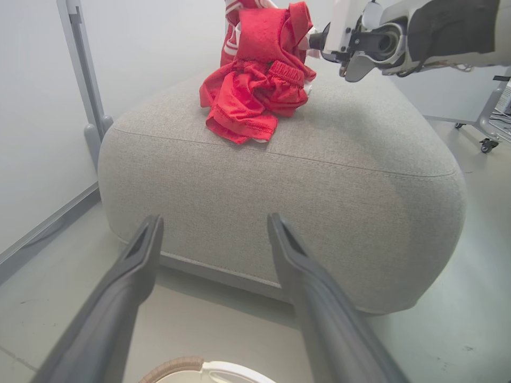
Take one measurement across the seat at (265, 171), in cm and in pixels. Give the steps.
True span ~ 53.1 cm
Edges: (103, 140), (465, 210)
Span in pixels = sqrt((465 - 103)**2 + (210 - 140)**2) = 369 px
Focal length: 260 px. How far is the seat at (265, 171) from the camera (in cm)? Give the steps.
Depth = focal length * true span / span in pixels = 260 * 53.1 / 369 = 37.4 cm
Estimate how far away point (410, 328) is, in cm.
50.3
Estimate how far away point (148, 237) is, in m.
0.095
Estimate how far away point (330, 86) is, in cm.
47.7
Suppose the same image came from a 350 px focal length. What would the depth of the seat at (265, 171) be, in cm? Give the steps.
Depth = focal length * true span / span in pixels = 350 * 53.1 / 369 = 50.4 cm
